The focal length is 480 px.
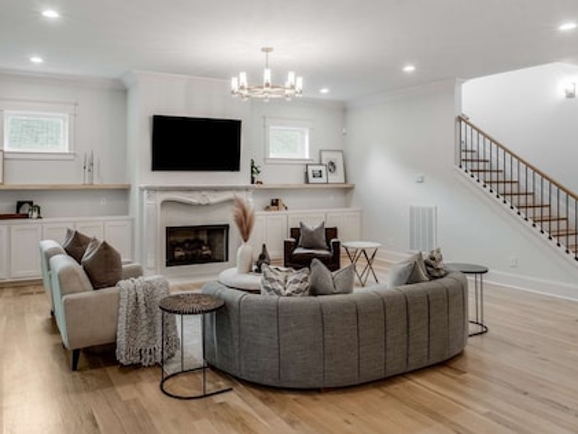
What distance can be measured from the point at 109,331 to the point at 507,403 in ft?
8.92

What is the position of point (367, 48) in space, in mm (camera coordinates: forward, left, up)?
(5407, -870, 1904)

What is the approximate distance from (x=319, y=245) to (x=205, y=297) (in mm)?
3727

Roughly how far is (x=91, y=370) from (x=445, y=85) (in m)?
6.27

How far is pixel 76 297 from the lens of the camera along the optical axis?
131 inches

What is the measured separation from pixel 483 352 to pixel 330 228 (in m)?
4.46

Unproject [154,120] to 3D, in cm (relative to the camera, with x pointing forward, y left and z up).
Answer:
(637, 187, 134)

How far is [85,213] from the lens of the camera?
265 inches

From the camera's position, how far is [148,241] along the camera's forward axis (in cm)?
631

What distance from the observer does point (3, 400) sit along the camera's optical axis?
2.91 meters

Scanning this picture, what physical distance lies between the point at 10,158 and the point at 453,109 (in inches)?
252

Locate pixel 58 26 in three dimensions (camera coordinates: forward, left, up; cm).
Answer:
(430, 224, 185)

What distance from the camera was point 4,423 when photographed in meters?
2.64

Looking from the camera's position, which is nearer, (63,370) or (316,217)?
(63,370)

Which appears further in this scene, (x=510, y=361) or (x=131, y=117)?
(x=131, y=117)

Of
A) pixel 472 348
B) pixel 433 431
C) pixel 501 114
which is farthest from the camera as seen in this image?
pixel 501 114

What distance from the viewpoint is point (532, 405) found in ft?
10.4

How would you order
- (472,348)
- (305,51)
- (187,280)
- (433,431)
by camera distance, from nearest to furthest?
(433,431) < (472,348) < (305,51) < (187,280)

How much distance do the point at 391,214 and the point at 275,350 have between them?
222 inches

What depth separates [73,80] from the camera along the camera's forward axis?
647cm

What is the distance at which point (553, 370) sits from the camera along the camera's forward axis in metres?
3.79

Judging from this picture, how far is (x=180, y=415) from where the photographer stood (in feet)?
9.30

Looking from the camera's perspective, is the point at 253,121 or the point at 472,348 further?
the point at 253,121
